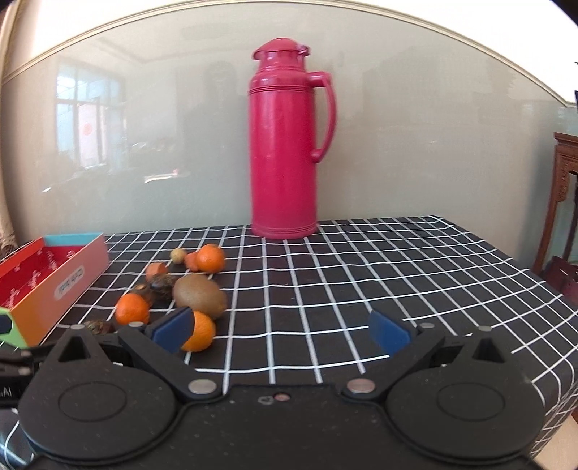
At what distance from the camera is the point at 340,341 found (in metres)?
0.249

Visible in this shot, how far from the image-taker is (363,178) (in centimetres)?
60.7

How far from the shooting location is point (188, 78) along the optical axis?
1.604ft

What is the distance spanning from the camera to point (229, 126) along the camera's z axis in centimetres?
54.1

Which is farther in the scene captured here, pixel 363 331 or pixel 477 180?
pixel 477 180

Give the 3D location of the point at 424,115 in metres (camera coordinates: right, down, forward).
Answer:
(0.360, -0.331, 0.559)

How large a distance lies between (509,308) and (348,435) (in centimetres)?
36.0

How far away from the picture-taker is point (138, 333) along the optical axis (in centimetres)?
7.8

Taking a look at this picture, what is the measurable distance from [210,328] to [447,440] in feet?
0.740

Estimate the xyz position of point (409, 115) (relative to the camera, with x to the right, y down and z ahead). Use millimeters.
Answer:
(313, -321, 558)

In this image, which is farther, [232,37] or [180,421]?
[232,37]

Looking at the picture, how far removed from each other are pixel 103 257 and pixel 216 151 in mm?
329

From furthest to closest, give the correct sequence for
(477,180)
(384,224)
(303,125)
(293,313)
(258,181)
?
(477,180), (384,224), (258,181), (303,125), (293,313)

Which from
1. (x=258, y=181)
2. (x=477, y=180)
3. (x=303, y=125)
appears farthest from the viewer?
(x=477, y=180)

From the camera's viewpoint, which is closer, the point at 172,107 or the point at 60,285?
the point at 60,285

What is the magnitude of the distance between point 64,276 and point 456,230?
74.0cm

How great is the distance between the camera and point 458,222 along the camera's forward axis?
671 millimetres

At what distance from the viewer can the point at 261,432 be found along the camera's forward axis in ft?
0.140

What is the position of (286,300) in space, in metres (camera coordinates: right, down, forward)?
(0.004, 0.066, 0.319)

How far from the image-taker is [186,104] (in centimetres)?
51.1

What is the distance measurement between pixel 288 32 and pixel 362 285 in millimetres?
556

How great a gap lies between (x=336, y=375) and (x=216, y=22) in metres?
0.690

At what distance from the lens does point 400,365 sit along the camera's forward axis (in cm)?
6.3
